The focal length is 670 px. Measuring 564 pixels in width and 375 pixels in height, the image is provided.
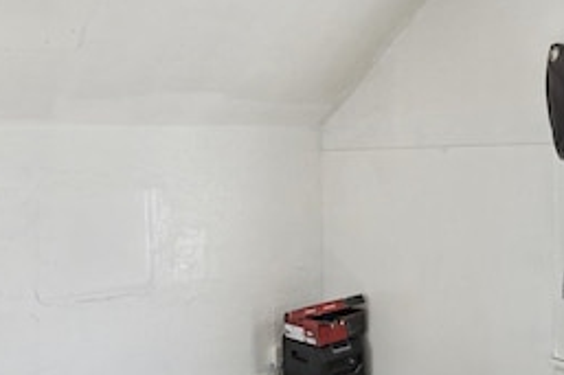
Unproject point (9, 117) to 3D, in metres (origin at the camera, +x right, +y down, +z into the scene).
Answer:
(-1.26, -0.33, 3.10)

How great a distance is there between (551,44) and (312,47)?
3.91 feet

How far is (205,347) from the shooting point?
3.71 m

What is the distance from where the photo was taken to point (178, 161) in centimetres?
364

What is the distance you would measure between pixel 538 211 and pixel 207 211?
1753mm

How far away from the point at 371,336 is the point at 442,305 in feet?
1.93

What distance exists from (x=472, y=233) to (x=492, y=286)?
0.85 ft

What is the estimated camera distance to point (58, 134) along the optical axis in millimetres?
3271

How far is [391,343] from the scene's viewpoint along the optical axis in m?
3.64

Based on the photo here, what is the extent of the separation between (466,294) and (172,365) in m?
1.59

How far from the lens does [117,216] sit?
3441mm

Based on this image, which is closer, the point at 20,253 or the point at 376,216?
the point at 20,253

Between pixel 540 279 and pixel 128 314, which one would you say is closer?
pixel 540 279

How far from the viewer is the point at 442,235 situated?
3.32 metres

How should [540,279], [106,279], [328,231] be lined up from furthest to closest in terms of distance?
[328,231], [106,279], [540,279]

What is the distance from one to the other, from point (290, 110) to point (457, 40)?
1.07 metres

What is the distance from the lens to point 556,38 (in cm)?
278

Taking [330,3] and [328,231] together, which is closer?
[330,3]

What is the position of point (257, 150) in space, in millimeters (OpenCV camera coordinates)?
(-139, -218, 3905)

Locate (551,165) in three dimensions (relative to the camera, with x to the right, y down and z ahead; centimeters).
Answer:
(114, -9, 281)

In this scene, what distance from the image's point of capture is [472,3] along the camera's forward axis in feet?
10.3

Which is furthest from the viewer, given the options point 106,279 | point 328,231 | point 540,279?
point 328,231

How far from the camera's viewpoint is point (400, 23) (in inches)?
137
